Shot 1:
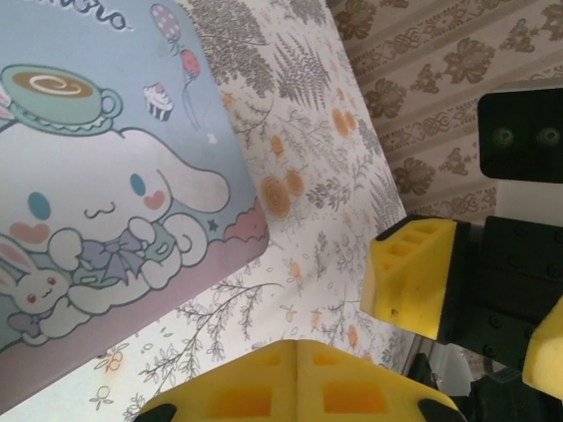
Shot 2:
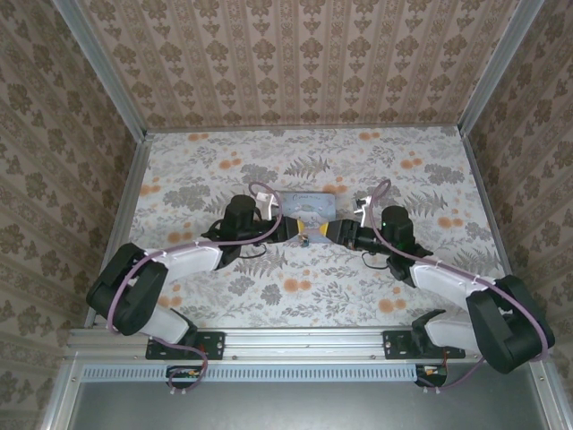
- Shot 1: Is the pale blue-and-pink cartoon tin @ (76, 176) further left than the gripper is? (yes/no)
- Yes
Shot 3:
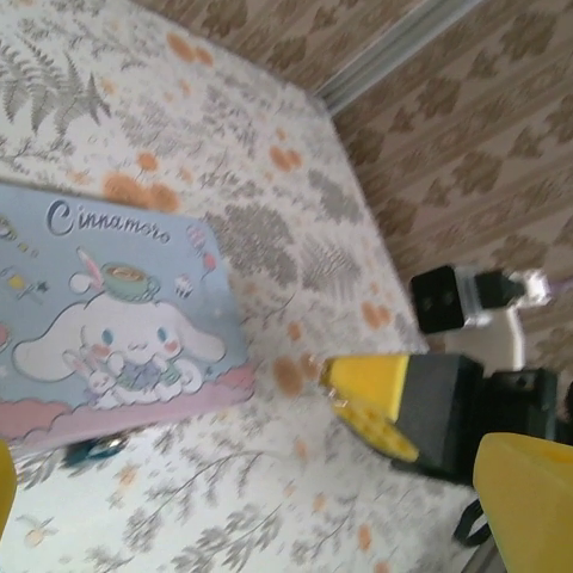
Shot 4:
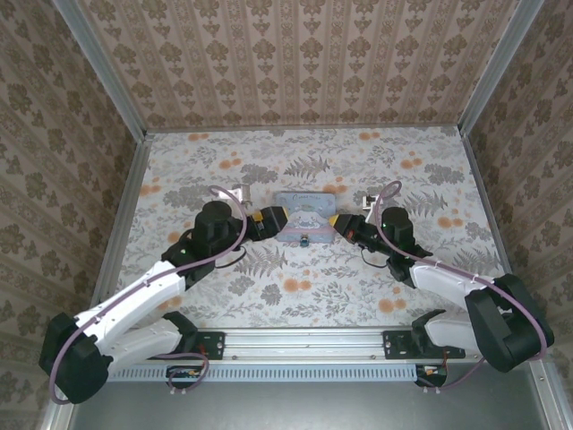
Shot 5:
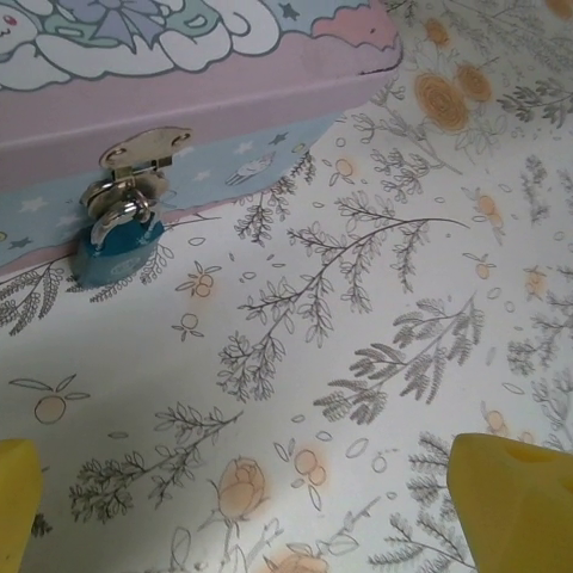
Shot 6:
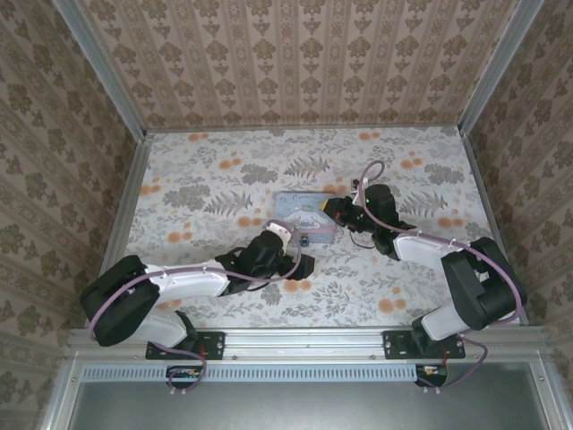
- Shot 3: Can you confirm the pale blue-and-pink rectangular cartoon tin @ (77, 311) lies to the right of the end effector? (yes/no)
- No
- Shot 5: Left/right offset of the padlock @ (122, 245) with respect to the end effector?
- Left: 34 mm
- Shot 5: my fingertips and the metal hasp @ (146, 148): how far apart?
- 68 mm
